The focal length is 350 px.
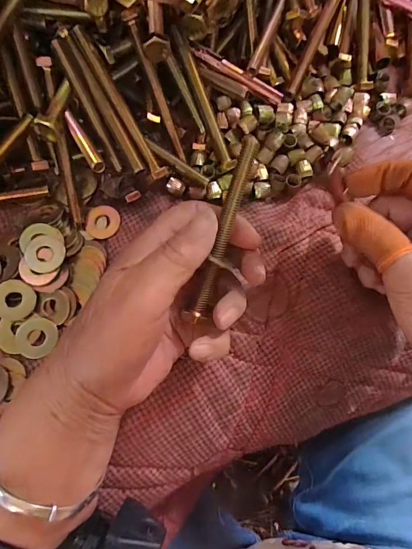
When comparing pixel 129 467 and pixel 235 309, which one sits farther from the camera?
pixel 129 467

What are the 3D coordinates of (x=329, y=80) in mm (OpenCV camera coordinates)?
(100, -157, 284)

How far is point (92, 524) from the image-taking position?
0.20m

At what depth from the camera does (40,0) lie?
20.9 cm

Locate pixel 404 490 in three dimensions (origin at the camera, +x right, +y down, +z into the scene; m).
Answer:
(0.171, 0.186, 0.303)

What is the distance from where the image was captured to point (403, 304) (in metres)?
0.18

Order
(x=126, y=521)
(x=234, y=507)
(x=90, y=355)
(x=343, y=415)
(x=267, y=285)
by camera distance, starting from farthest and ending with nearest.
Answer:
(x=234, y=507)
(x=343, y=415)
(x=267, y=285)
(x=126, y=521)
(x=90, y=355)

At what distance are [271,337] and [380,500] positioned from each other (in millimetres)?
200

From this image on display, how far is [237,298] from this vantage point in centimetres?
20.1

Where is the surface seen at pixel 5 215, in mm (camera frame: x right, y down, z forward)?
(-137, -40, 241)

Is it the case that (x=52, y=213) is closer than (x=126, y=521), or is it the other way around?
(x=126, y=521)

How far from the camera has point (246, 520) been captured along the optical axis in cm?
51.6

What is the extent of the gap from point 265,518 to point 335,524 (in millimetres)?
247

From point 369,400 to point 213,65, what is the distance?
0.913ft

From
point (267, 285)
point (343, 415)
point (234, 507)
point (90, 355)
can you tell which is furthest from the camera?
point (234, 507)

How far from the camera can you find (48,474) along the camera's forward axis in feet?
0.55

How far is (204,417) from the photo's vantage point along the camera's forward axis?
0.736 ft

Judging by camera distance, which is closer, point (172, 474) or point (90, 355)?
point (90, 355)

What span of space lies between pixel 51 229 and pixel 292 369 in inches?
7.38

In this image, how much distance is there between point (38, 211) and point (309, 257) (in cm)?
19.0

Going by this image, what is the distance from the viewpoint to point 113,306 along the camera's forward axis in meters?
0.16

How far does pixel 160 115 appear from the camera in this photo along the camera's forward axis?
0.25 m

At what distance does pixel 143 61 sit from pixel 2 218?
14.4 centimetres
